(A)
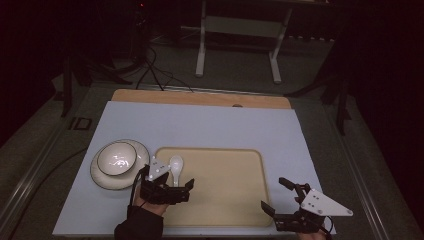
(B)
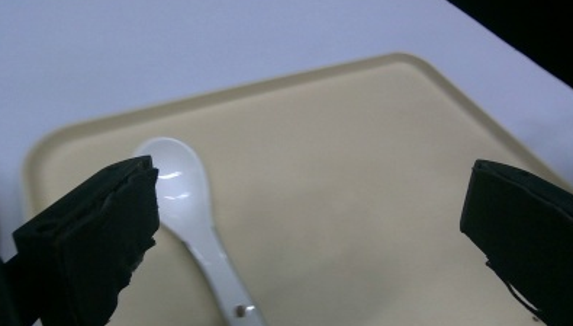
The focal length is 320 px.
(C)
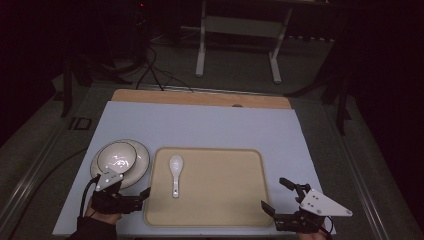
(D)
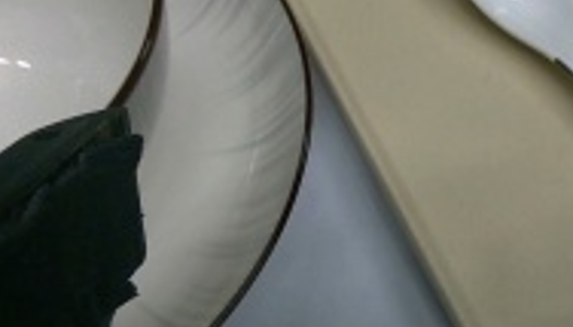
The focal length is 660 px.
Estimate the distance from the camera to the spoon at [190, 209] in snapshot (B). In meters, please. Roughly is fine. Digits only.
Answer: 0.20
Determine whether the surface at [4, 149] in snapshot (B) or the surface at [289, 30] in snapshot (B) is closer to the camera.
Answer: surface at [4, 149] in snapshot (B)
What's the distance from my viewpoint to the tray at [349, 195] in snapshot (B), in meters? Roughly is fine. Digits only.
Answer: 0.24
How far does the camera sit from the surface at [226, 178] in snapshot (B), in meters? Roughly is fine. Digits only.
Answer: 0.23
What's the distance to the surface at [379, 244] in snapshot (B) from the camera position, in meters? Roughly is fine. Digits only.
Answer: 0.22
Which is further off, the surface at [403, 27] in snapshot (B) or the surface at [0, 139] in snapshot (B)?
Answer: surface at [403, 27] in snapshot (B)
